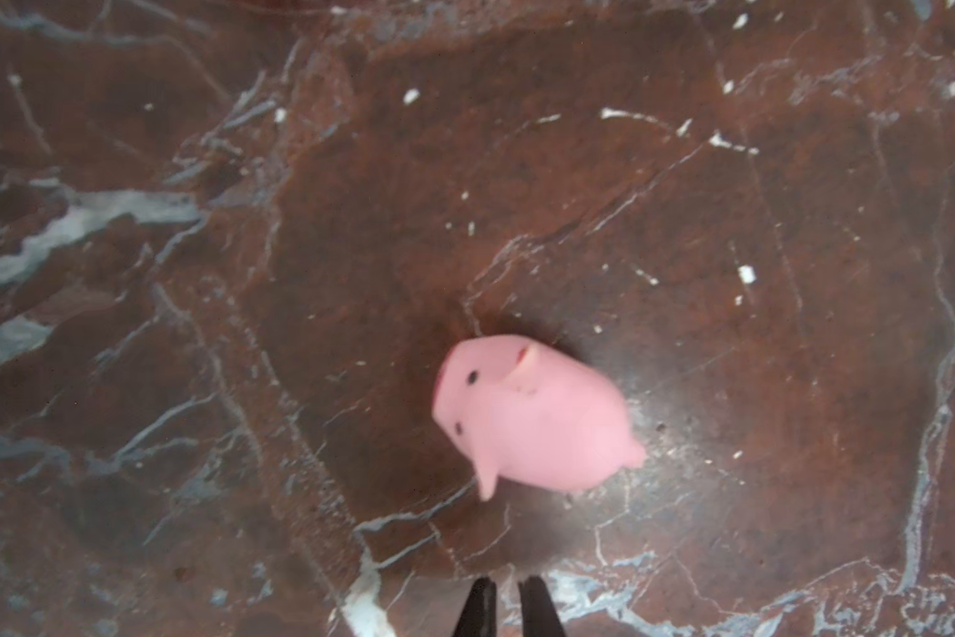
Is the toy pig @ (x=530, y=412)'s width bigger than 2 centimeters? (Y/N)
Y
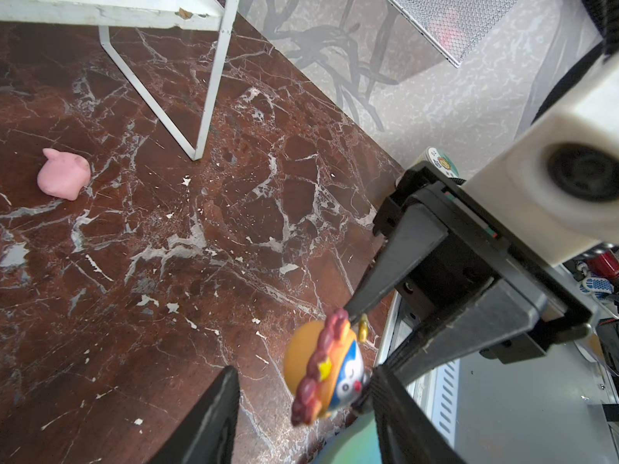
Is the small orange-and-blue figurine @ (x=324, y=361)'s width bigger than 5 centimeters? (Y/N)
N
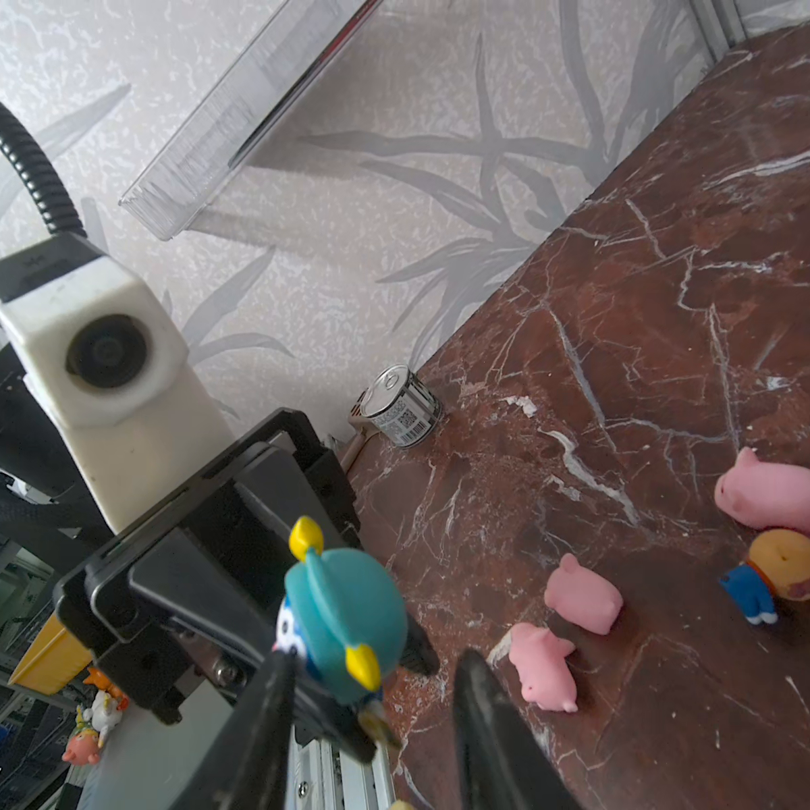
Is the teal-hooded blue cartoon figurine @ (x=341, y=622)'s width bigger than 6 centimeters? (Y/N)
N
